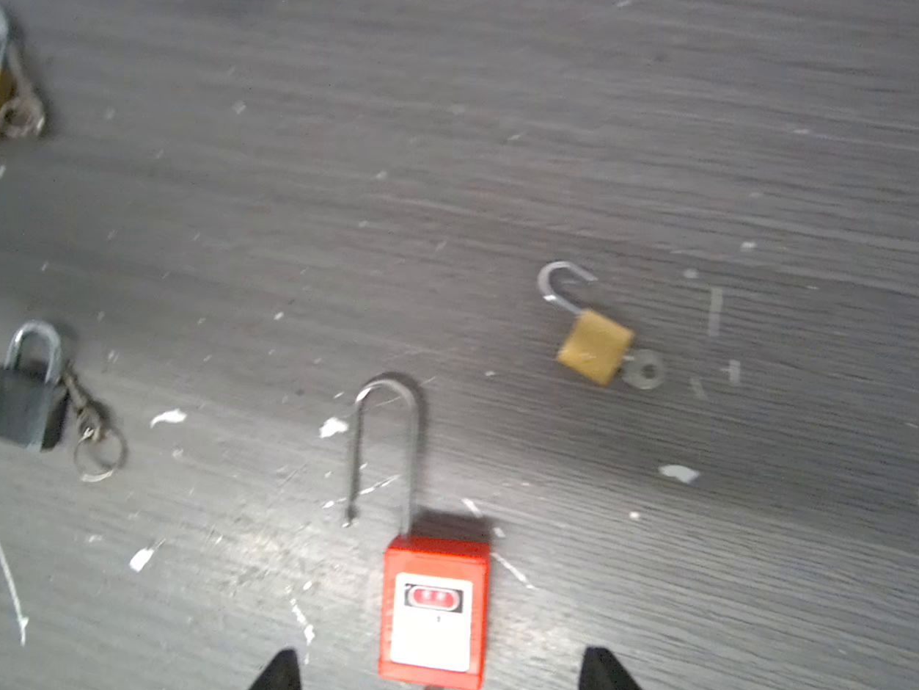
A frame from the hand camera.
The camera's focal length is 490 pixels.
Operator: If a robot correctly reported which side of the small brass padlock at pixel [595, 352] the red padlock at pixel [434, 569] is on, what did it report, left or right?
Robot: left
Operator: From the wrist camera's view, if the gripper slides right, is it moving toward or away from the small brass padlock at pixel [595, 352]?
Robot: toward
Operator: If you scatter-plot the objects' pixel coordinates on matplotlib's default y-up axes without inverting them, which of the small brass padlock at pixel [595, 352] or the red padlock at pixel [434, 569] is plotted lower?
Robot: the small brass padlock
